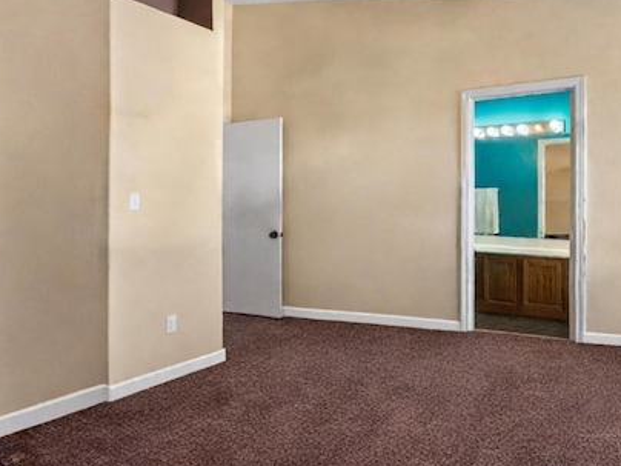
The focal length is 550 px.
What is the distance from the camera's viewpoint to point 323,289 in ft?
17.5

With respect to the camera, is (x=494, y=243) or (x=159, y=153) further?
(x=494, y=243)

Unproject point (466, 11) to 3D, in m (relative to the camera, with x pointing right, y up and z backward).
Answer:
(1.34, 1.91, -4.63)

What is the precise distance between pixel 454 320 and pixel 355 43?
2670mm

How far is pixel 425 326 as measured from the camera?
493 centimetres

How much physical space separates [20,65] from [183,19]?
1.42m

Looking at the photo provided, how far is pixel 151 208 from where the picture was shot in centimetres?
339

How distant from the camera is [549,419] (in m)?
2.90

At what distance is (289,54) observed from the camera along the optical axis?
5373 millimetres

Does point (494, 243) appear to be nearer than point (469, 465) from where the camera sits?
No

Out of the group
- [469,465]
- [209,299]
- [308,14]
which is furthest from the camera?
[308,14]

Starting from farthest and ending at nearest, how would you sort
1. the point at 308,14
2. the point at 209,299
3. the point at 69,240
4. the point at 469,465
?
the point at 308,14 → the point at 209,299 → the point at 69,240 → the point at 469,465

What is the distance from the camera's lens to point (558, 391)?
3.31m

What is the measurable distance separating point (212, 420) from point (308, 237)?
2692 mm

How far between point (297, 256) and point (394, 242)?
39.1 inches

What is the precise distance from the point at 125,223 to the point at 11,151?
727mm

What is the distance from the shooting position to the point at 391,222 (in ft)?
16.5

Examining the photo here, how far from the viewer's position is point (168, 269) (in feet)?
11.6

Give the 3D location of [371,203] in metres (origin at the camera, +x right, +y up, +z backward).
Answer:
(0.57, 0.28, -5.11)

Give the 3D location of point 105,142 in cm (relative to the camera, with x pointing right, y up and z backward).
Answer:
(-115, 51, -310)

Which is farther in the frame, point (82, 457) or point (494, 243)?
point (494, 243)

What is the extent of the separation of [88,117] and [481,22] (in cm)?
330

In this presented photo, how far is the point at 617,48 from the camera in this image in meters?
4.13
